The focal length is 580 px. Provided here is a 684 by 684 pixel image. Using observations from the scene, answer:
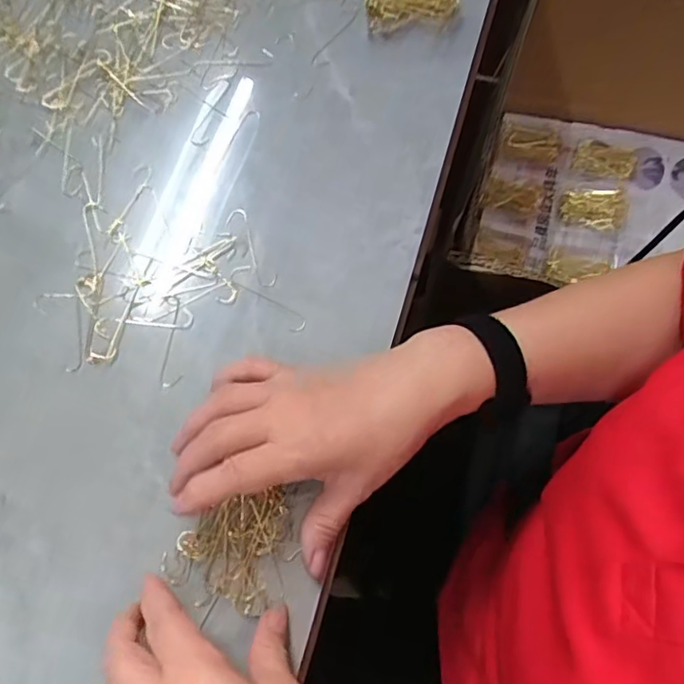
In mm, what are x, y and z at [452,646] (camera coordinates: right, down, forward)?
(82, 228, 435)

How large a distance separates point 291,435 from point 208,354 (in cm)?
10.2

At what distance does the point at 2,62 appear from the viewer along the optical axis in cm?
45.6

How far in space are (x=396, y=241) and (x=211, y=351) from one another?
0.480ft

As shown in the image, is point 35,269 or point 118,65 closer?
point 35,269

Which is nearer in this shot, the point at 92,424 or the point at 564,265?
the point at 92,424

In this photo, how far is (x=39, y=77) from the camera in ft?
1.479

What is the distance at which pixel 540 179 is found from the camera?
72.4 centimetres

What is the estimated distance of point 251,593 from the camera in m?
0.328

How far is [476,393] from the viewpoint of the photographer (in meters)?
0.329

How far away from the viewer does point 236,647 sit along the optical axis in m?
0.323

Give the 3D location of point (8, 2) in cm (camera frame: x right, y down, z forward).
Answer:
(-27.4, -27.8, 47.9)

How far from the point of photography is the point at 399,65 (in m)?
0.444

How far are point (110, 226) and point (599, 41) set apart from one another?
1.757 ft

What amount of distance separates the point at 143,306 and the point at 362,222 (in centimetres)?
15.9

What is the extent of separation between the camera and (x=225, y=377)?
344 millimetres

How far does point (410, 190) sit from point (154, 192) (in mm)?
182

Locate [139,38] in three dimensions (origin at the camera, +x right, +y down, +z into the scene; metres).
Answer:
(-0.159, -0.239, 0.459)

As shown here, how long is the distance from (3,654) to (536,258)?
2.031 ft

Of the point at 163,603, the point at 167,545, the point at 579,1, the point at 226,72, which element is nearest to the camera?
the point at 163,603

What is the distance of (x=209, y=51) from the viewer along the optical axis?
0.456m

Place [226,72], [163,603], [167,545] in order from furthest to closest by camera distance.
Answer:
[226,72] → [167,545] → [163,603]

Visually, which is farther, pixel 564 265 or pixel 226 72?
pixel 564 265
